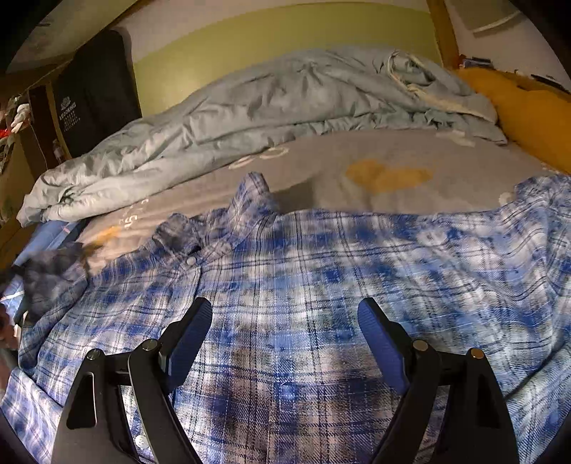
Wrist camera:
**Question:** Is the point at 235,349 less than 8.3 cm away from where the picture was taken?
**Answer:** no

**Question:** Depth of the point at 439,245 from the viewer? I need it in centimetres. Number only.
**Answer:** 16.4

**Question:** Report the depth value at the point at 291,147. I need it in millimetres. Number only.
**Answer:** 490

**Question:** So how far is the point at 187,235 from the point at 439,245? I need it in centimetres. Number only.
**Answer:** 30.4

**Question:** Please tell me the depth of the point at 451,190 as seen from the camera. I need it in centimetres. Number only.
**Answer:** 22.9

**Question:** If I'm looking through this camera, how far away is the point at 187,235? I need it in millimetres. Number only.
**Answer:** 288

